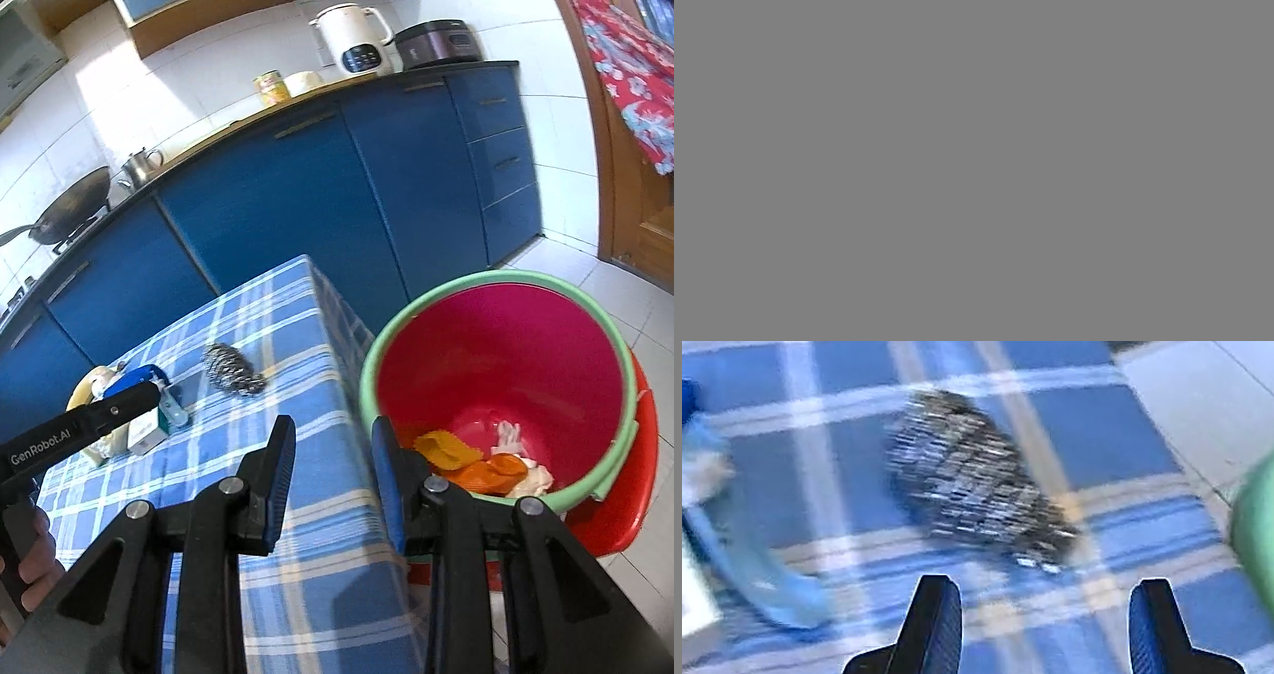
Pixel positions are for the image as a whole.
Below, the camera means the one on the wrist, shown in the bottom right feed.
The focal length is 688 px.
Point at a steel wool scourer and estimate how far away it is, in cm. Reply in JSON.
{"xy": [979, 480], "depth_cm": 22.2}
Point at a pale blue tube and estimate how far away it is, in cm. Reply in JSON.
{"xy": [757, 570], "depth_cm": 19.8}
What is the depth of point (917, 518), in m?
0.24
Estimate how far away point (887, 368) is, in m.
0.29
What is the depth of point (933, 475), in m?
0.22
